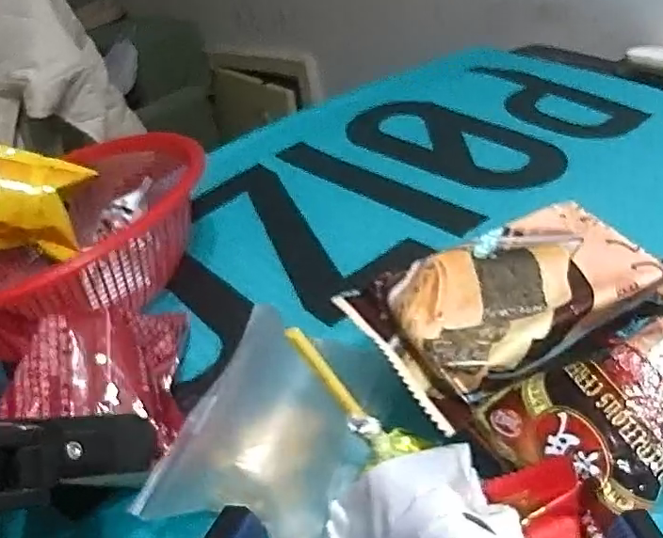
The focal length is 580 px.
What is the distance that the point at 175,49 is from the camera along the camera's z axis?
1.163 m

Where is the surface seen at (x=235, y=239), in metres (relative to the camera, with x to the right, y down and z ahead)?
(-0.054, -0.017, 0.327)

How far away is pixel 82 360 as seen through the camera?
0.193 metres

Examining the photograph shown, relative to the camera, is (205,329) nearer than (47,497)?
No

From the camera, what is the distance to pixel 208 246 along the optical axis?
0.328 meters

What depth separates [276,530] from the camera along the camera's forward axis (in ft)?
0.542

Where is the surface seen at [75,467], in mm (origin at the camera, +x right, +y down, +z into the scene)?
(-76, 53, 149)

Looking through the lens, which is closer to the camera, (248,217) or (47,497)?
(47,497)

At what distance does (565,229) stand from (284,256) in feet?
0.509

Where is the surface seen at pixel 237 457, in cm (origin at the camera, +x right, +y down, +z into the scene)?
(-3.0, 5.6, 17.0)

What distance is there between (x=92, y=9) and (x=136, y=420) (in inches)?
65.22

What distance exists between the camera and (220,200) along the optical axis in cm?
36.9

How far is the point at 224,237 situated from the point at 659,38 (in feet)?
1.478

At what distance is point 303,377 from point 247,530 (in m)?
0.081

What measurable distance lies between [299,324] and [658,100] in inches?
13.64

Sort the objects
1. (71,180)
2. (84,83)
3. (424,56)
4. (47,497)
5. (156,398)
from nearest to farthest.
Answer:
1. (47,497)
2. (156,398)
3. (71,180)
4. (84,83)
5. (424,56)

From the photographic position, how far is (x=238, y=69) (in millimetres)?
1118

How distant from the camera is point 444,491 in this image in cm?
12.1

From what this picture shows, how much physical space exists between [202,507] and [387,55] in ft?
2.441

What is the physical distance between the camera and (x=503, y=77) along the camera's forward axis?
0.461 meters

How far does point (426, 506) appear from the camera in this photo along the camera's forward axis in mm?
118

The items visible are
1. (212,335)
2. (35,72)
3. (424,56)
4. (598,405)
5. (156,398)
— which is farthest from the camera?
(424,56)

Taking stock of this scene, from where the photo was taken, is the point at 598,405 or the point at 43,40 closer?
the point at 598,405
